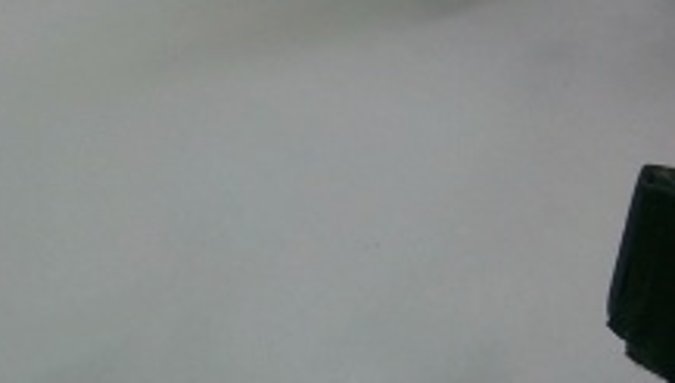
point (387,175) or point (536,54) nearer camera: point (387,175)
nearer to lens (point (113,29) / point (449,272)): point (449,272)
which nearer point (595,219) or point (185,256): point (185,256)
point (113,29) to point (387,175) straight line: 15.7 centimetres
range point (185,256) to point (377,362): 6.7 centimetres
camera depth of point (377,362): 19.1 centimetres
